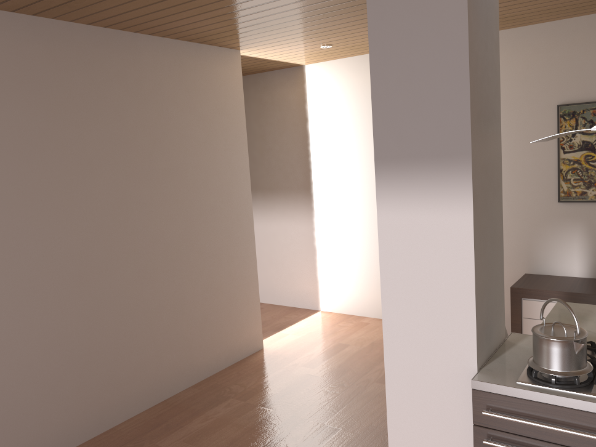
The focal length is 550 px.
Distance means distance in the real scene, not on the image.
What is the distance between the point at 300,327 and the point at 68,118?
124 inches

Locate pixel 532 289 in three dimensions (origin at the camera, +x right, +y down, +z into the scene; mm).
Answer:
(1836, 518, 4269)

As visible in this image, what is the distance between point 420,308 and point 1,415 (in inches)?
99.1

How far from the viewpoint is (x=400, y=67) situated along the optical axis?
6.93ft

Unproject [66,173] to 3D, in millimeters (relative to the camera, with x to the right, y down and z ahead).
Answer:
(-1460, -313, 3449)

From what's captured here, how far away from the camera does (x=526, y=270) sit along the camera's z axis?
4.79 metres

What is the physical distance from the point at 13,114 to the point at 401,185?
2.34 metres

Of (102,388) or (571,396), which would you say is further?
(102,388)

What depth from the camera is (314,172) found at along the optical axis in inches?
234

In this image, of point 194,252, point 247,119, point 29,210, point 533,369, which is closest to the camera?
point 533,369

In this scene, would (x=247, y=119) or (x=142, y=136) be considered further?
(x=247, y=119)

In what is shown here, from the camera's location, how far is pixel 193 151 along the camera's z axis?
4.32 m

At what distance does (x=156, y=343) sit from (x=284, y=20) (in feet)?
8.22

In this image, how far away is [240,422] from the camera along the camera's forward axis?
12.2 ft

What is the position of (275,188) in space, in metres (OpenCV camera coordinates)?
(-0.26, -0.40, 6.28)

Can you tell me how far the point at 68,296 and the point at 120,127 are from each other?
1.19 m

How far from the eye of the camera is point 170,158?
4.14 metres

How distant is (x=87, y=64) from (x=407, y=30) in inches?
92.1

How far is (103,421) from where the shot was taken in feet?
12.2

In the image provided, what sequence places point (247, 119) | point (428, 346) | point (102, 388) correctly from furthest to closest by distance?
1. point (247, 119)
2. point (102, 388)
3. point (428, 346)

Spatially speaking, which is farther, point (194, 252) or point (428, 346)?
point (194, 252)

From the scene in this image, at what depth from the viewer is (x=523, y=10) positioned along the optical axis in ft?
13.0

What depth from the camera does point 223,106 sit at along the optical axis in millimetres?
4597
